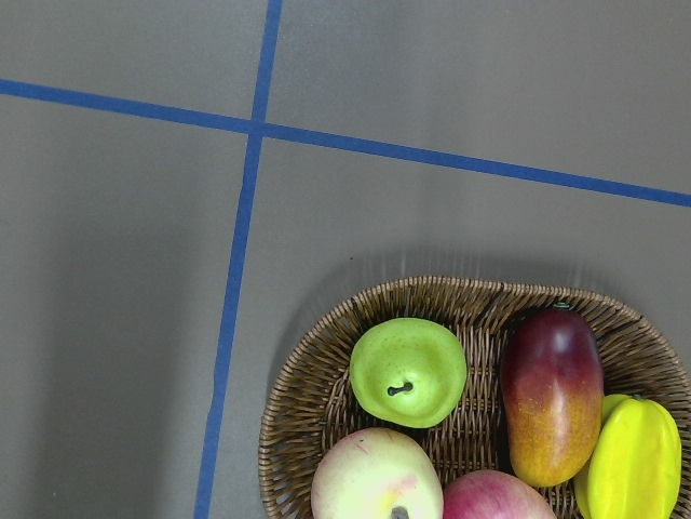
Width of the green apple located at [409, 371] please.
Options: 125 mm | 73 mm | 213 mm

73 mm

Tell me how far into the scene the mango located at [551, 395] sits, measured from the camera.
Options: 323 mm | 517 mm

323 mm

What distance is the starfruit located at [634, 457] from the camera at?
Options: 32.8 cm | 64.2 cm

32.8 cm

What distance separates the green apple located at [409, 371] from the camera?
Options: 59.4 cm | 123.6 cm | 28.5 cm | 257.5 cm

28.5 cm

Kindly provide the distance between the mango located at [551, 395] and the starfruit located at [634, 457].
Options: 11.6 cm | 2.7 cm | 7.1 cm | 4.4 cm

7.1 cm

